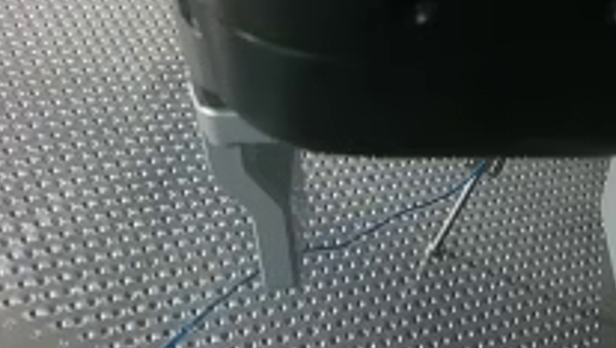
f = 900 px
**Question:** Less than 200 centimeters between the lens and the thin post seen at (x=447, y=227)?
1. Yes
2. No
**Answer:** 1.

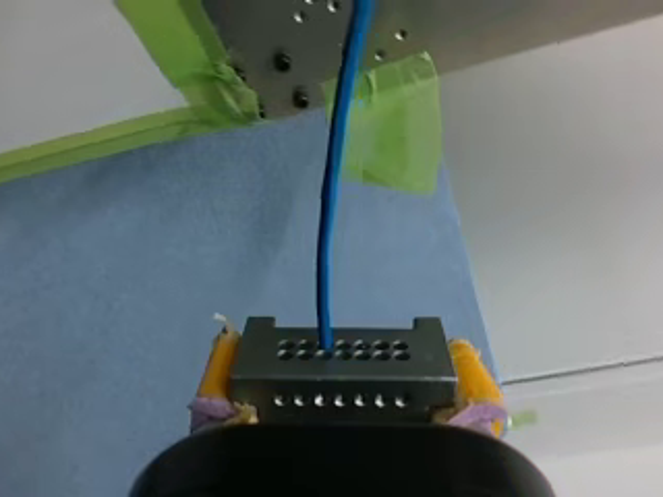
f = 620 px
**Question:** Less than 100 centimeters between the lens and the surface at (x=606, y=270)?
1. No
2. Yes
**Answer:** 2.

